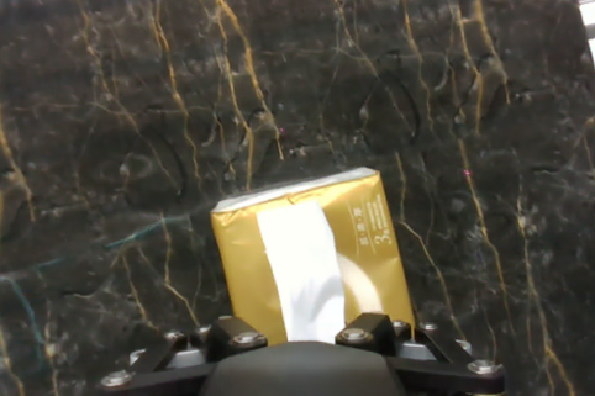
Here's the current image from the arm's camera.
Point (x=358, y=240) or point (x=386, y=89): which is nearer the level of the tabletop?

point (x=386, y=89)

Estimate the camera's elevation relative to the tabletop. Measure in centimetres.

33.9 cm

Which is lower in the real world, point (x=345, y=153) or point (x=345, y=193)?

point (x=345, y=153)

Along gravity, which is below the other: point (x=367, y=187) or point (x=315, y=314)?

point (x=367, y=187)

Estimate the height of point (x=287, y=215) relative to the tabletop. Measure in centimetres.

9.2 cm

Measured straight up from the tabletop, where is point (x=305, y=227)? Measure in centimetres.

8.8 cm

